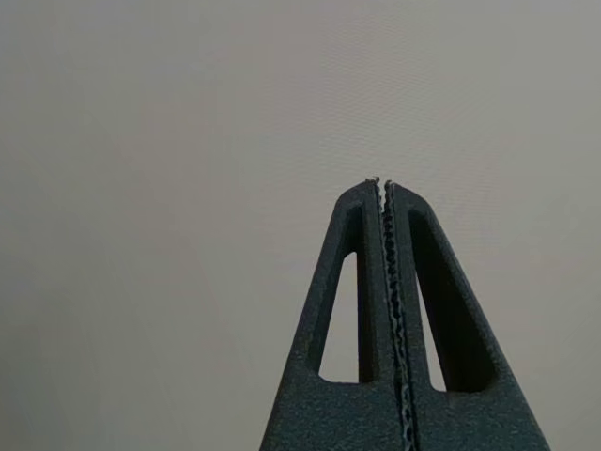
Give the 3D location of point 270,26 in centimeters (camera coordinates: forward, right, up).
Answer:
(46.3, -2.3, 15.1)

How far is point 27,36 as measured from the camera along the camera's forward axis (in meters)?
0.498

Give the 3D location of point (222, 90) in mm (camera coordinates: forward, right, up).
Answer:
(500, -64, 110)

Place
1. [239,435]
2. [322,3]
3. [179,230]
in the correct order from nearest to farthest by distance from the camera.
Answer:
1. [322,3]
2. [179,230]
3. [239,435]

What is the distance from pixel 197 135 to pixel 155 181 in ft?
0.222

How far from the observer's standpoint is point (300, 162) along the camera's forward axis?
1.738ft

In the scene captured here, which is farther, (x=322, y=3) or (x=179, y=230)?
(x=179, y=230)

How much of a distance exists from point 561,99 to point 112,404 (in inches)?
24.74

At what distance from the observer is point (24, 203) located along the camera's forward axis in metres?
0.599

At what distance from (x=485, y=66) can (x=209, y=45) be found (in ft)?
0.706

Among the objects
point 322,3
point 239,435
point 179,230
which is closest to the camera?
point 322,3

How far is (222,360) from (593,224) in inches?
16.46

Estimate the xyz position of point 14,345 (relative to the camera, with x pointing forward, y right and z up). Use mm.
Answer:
(729, -343, -144)

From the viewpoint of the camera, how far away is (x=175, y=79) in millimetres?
500

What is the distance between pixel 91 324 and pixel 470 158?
17.82 inches

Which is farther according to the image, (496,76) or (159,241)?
(159,241)

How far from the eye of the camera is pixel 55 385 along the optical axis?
0.763 meters

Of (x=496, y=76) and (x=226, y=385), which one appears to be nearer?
(x=496, y=76)

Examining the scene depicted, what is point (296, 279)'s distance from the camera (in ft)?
1.998

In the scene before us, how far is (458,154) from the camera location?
0.509 metres

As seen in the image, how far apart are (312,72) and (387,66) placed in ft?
0.195

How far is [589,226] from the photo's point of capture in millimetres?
536

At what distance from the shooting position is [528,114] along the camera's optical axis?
0.477m
